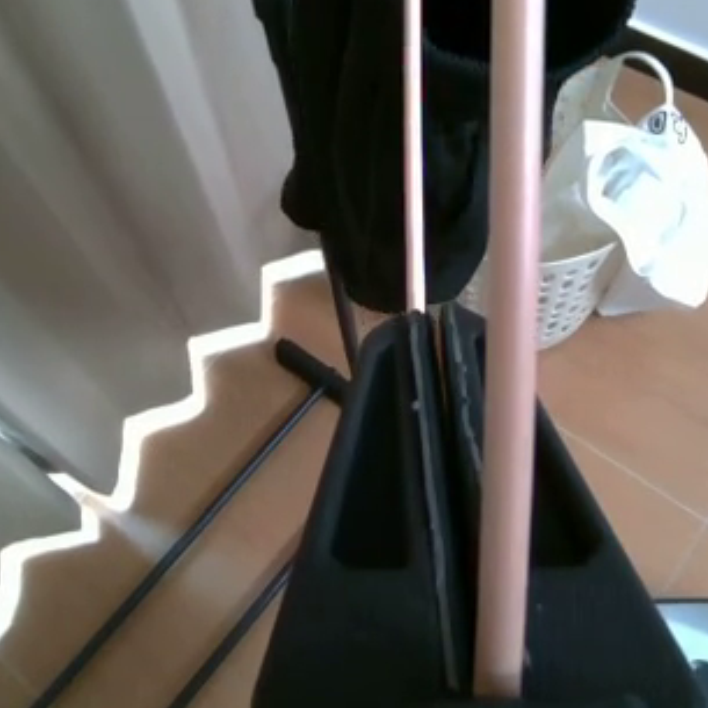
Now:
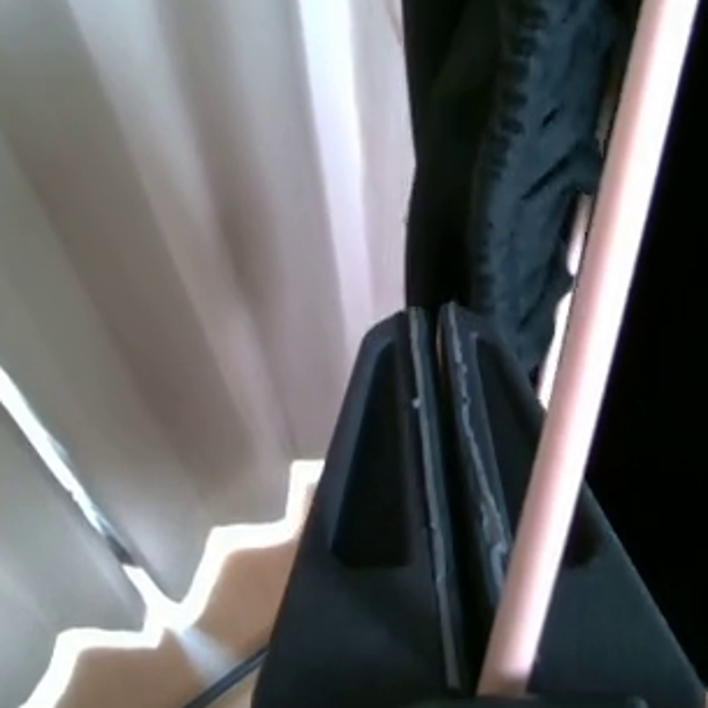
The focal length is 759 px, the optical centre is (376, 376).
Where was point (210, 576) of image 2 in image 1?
[133, 464]
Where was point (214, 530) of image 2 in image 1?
[126, 420]
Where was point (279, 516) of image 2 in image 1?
[187, 392]
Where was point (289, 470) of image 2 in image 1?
[186, 347]
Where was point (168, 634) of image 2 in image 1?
[106, 526]
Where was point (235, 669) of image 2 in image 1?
[178, 542]
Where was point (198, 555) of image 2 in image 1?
[117, 448]
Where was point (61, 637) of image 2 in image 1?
[3, 553]
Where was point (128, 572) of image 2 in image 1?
[53, 478]
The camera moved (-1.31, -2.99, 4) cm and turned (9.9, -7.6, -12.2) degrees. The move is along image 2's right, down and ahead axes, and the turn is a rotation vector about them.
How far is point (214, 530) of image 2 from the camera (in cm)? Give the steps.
In image 1: (126, 420)
Lens distortion: small
With the camera's turn undone = (126, 420) rotated by (-9.9, 7.6, 12.2) degrees = (212, 506)
Parallax in y = 506 − 530 = -24 px
Pixels from centre = 506 − 376 = 130 px
Depth = (focal length × move down − pixels from centre × move ahead) / parallax = (759 × (-2.99) − 130 × 4) / (-24) = (-2269.41 − 520) / (-24) = -2789.41 / (-24) = 116.2 cm
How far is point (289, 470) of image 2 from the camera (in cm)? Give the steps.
In image 1: (186, 347)
Lens distortion: small
With the camera's turn undone = (186, 347) rotated by (-9.9, 7.6, 12.2) degrees = (285, 449)
Parallax in y = 449 − 470 = -21 px
Pixels from centre = 449 − 376 = 73 px
Depth = (focal length × move down − pixels from centre × move ahead) / parallax = (759 × (-2.99) − 73 × 4) / (-21) = (-2269.41 − 292) / (-21) = -2561.41 / (-21) = 122.0 cm
